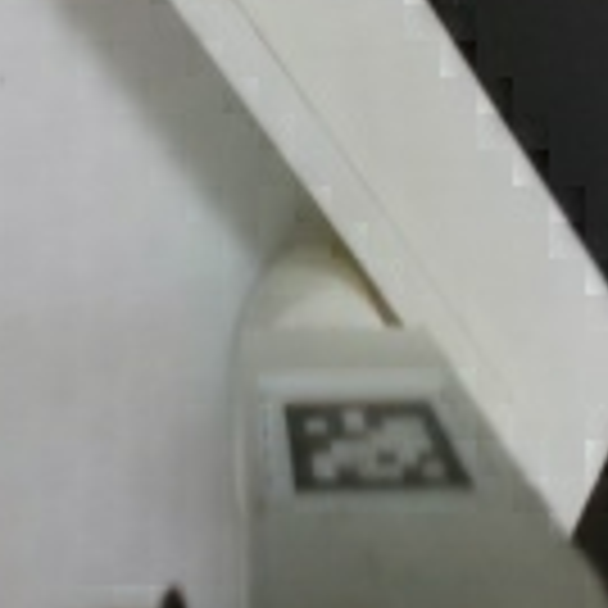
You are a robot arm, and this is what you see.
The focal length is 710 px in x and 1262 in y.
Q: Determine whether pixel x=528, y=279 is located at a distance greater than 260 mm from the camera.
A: nope
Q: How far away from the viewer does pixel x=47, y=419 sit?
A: Pixel x=47, y=419 sits about 14.9 cm away.
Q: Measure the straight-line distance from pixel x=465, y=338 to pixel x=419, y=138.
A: Best guess: 2.2 cm.
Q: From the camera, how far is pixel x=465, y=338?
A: Close to 12.8 cm.
